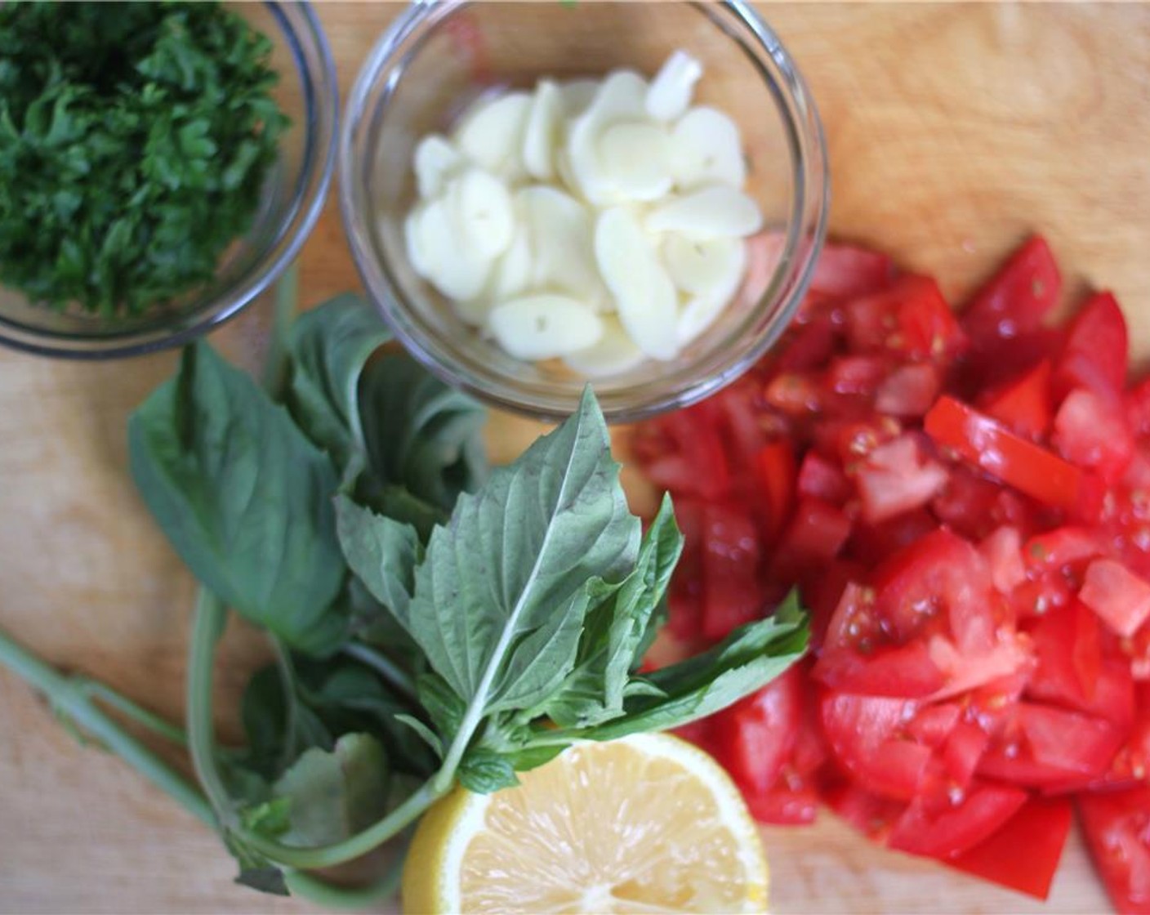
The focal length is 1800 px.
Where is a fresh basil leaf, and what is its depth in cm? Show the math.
Position in the image: (523, 569)
Endpoints: (456, 693), (602, 414)
Apparent size = sqrt((602 - 456)^2 + (693 - 414)^2) = 315 px
Physical size: about 4.6 cm
Distance = focal length * physical size / apparent size = 1800 * 4.6 / 315 = 26.3 cm
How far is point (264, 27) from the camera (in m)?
0.313
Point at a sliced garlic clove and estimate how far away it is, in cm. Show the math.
Position in the image: (637, 283)
Endpoints: (608, 210), (667, 358)
Apparent size = sqrt((667 - 608)^2 + (358 - 210)^2) = 159 px
Physical size: about 2.7 cm
Distance = focal length * physical size / apparent size = 1800 * 2.7 / 159 = 30.6 cm
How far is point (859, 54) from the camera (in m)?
0.325
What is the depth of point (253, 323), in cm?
32.2
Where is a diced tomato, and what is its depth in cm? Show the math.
Position in the image: (1012, 458)
Endpoints: (929, 412), (1097, 506)
Apparent size = sqrt((1097 - 929)^2 + (506 - 412)^2) = 193 px
Physical size: about 3.3 cm
Distance = focal length * physical size / apparent size = 1800 * 3.3 / 193 = 30.8 cm
